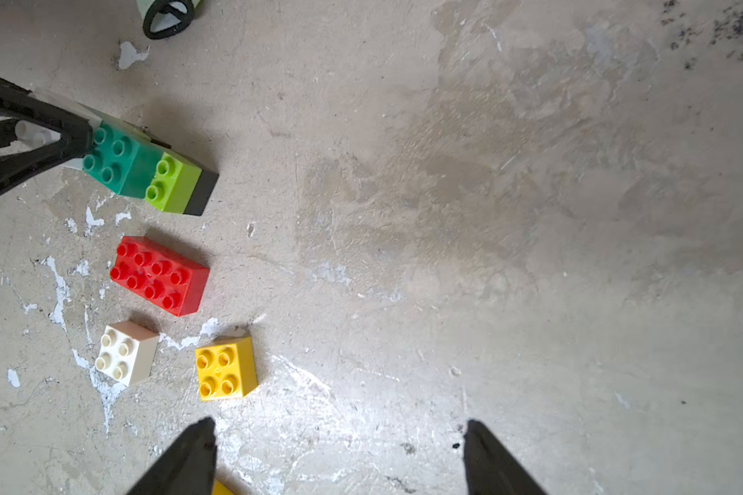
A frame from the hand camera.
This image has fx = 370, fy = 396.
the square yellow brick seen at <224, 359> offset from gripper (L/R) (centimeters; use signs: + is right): -7.0
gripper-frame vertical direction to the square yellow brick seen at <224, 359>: down
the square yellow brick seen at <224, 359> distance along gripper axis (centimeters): 11.3
